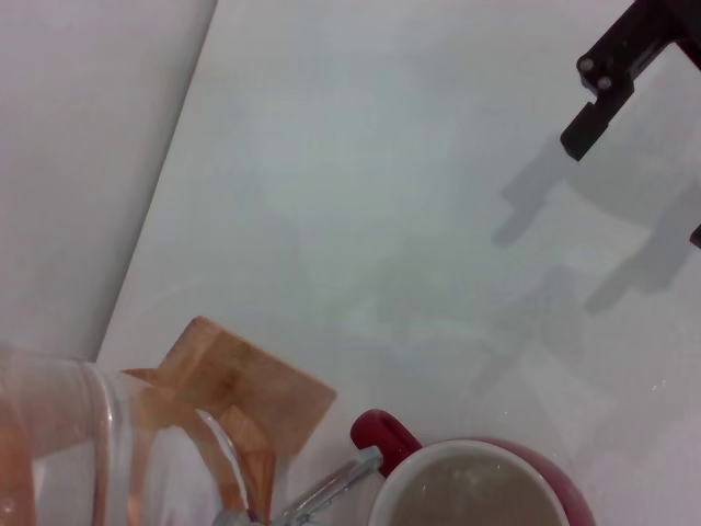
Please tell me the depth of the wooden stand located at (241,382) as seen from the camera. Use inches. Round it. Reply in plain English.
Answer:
In this image, the depth of the wooden stand located at (241,382) is roughly 11 in.
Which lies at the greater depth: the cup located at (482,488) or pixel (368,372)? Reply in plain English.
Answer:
In terms of distance to the camera, between the cup located at (482,488) and pixel (368,372) the larger belongs to pixel (368,372).
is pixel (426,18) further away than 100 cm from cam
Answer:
no
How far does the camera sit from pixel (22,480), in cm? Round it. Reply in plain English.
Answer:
From where the picture was taken, pixel (22,480) is about 17 cm away.
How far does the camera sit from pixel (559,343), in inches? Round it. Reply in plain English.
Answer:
Pixel (559,343) has a depth from the camera of 13 in.
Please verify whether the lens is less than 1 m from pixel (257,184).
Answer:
yes
